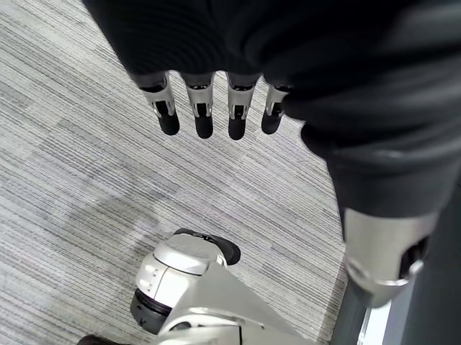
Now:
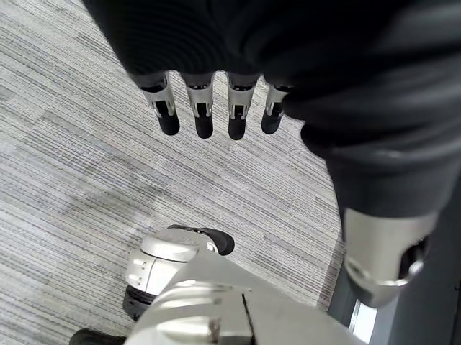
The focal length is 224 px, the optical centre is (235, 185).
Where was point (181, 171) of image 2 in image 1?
[190, 180]
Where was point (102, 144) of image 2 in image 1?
[115, 151]
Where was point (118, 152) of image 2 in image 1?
[130, 160]
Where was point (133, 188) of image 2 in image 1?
[144, 195]
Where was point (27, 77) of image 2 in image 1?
[46, 86]
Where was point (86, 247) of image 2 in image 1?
[96, 253]
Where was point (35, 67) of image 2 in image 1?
[54, 77]
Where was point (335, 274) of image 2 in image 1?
[342, 288]
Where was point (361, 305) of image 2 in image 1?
[369, 321]
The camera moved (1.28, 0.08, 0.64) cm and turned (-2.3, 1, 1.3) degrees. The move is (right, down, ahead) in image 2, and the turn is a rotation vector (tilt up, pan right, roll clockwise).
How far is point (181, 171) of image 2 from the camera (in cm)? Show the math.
In image 1: (190, 180)
Lens distortion: small
Corrected for the turn = (190, 180) rotated by (2.3, -1, -1.3) degrees = (186, 172)
Disparity in x = 186 - 181 = 5 px, too small to triangulate
Depth ≈ 62.4 cm
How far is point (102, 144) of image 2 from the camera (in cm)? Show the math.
In image 1: (115, 151)
Lens distortion: small
Corrected for the turn = (115, 151) rotated by (2.3, -1, -1.3) degrees = (108, 144)
Disparity in x = 108 - 102 = 6 px, too small to triangulate
Depth ≈ 57.8 cm
